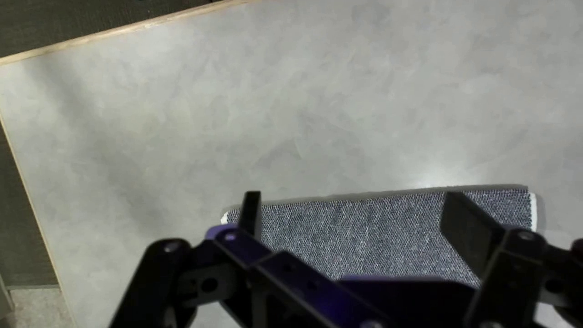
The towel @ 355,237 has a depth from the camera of 48.2cm.
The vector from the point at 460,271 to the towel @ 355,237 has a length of 15.3cm.
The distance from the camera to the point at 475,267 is 13.4cm.
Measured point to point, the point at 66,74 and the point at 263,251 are 57.0cm apart.
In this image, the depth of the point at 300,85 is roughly 46.2cm.
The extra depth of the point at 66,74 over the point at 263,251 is 42.1cm.
